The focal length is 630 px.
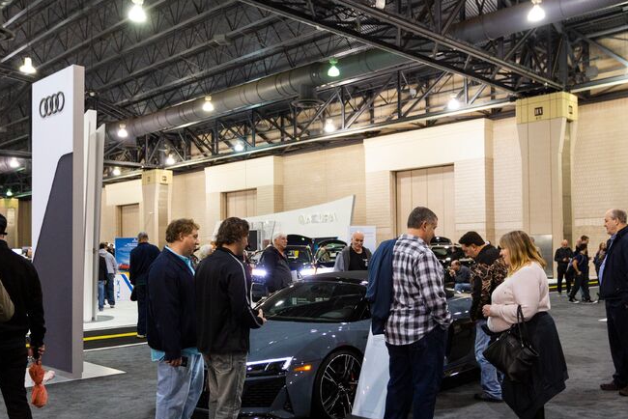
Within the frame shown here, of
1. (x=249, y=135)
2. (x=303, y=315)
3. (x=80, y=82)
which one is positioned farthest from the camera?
(x=249, y=135)

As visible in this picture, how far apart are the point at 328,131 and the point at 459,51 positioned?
387 inches

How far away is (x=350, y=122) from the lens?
2339cm

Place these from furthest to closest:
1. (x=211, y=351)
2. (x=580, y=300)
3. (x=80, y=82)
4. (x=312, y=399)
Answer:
1. (x=580, y=300)
2. (x=80, y=82)
3. (x=312, y=399)
4. (x=211, y=351)

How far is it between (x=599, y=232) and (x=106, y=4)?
1530cm

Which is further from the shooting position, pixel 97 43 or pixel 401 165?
pixel 401 165

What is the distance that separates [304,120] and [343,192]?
3568mm

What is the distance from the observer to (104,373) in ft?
24.1

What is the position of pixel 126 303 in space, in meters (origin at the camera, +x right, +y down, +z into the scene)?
(-4.97, 2.51, 16.76)

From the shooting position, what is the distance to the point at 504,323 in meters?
4.15

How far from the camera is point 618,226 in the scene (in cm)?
580

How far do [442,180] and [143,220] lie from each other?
16353 millimetres

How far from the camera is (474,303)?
5280 mm

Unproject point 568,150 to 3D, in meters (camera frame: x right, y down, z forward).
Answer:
(7.38, -1.71, 18.20)

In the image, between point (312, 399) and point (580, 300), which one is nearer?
point (312, 399)

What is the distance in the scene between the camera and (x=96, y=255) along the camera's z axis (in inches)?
440

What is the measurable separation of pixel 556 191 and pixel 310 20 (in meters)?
9.54

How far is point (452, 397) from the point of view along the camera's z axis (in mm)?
5818

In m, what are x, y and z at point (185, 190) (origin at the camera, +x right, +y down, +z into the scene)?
(-6.66, -0.94, 33.04)

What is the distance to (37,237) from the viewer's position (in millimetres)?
7213

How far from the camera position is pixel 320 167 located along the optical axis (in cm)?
2662

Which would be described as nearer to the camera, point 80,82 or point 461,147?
point 80,82

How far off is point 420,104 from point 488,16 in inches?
379
